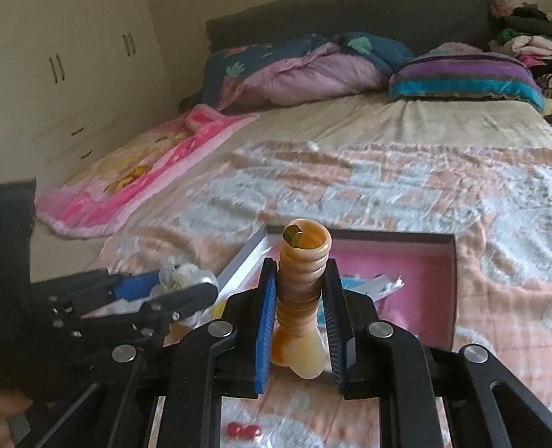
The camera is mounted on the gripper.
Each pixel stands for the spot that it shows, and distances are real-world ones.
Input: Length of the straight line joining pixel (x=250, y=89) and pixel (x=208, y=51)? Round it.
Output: Roughly 1.5 meters in a straight line.
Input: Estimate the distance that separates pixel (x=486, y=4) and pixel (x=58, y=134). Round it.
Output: They're about 3.1 meters apart.
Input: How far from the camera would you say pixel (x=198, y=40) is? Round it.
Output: Somewhere near 2.4 meters.
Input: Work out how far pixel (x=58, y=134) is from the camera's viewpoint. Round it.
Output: 1.9 meters.
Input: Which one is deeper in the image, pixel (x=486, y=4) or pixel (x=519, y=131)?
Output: Pixel (x=486, y=4) is the farther one.
